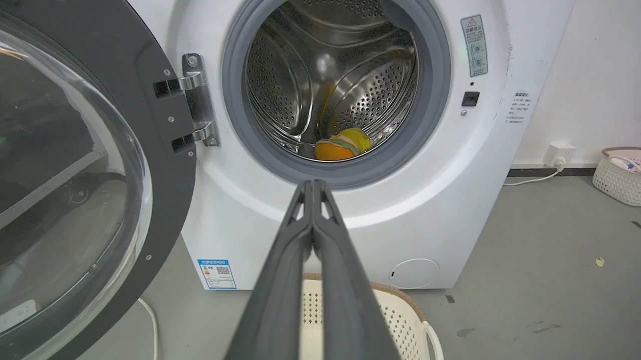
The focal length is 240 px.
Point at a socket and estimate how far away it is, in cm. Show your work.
Pixel: (559, 149)
Edges: (554, 166), (564, 143)
Apparent size = √((564 − 554)² + (166 − 143)²) = 25 px
True size ≈ 10.3 cm
Depth = focal length × true size ÷ apparent size = 240 × 10.3 ÷ 25 = 98.9 cm
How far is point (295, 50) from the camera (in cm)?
68.1
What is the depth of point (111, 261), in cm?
26.8
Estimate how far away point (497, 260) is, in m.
0.693
